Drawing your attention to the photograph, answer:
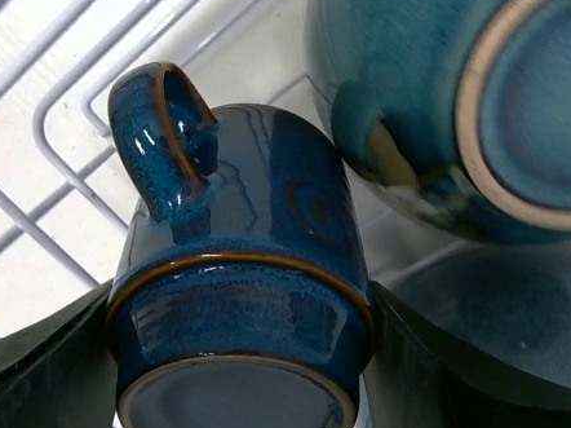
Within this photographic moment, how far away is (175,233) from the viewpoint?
0.355 ft

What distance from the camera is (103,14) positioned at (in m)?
0.191

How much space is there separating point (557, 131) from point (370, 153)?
0.141ft

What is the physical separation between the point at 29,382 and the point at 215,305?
0.116 ft

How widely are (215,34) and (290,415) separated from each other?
14.1 cm

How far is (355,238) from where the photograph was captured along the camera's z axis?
12.9 cm

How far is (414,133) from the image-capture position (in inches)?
4.70

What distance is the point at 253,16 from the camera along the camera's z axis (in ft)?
0.619

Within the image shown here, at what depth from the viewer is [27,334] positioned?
0.097 meters

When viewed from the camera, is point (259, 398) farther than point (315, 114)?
No

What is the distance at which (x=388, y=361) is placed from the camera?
4.21 inches

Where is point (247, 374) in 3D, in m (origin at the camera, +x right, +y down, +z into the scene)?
(-0.008, 0.032, 0.100)

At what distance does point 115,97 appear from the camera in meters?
0.113

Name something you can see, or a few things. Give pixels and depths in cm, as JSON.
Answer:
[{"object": "small dark blue mug", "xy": [239, 308], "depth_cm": 9.9}, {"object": "teal-blue bowl", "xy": [486, 61], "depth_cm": 10.3}]

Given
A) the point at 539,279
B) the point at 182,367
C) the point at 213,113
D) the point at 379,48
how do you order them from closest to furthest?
the point at 182,367
the point at 379,48
the point at 213,113
the point at 539,279

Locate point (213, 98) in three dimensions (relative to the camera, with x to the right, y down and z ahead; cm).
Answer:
(-2.9, -4.6, 20.4)

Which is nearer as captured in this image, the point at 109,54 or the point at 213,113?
the point at 213,113
